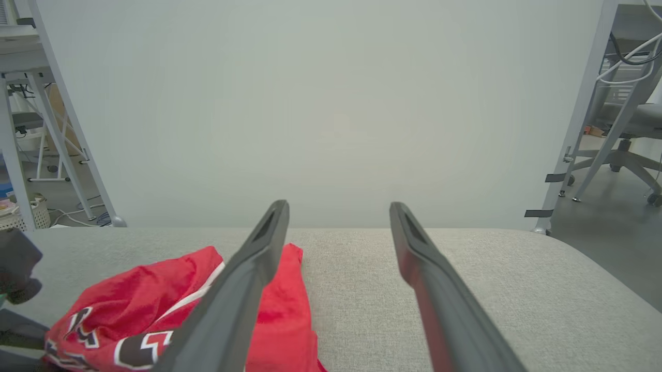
<question>Could you check if the spot at <404, 151> is closer to the camera than 26 centimeters? Write 1 for yes and 0 for no.</question>
<answer>0</answer>
<question>From this vantage point, how far off is the spot at <259, 264> (cm)? Roughly is fine. Tell me briefly.</question>
<answer>About 8 centimeters from the camera.</answer>
<question>If I'm looking through this camera, how far away is the spot at <353, 154> (cm)? Roughly is fine. Tell me briefly.</question>
<answer>Looks like 59 centimeters.</answer>
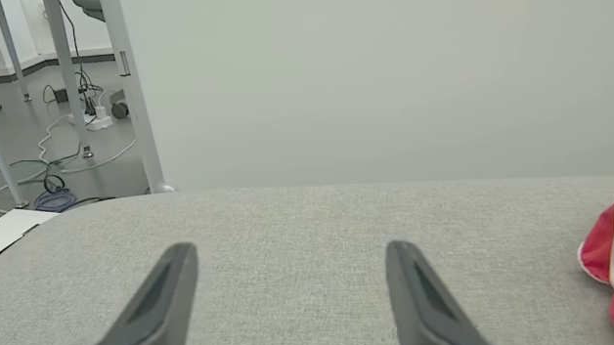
<question>Could you check if the spot at <318, 71> is closer to the camera than 150 centimeters? Write 1 for yes and 0 for no.</question>
<answer>1</answer>
<question>From this vantage point, how far off is the spot at <399, 34> (cm)? Roughly is fine. Tell me briefly.</question>
<answer>About 63 centimeters from the camera.</answer>
<question>If I'm looking through this camera, how far away is the spot at <53, 199> (cm)? Roughly is fine. Tell me briefly.</question>
<answer>Looks like 131 centimeters.</answer>
